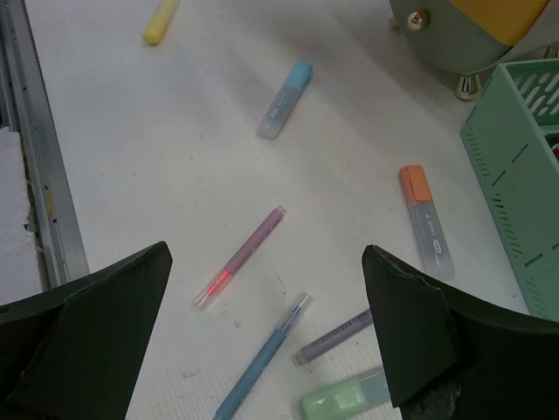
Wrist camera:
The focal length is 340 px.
left or right of the gripper, the purple pen at (206, 297)? Use a full sentence.

To center on the purple pen at (206, 297), the arm must translate left.

Quick check: fingertips to the purple pen at (206, 297), along the approach axis, how far? Use a full sentence.

Projected onto the approach axis, the distance from the fingertips to the purple pen at (206, 297) comes to 52 mm.

With a tolerance of 40 mm, is the gripper pointed at the blue pen at (298, 79)? True or false?

False.

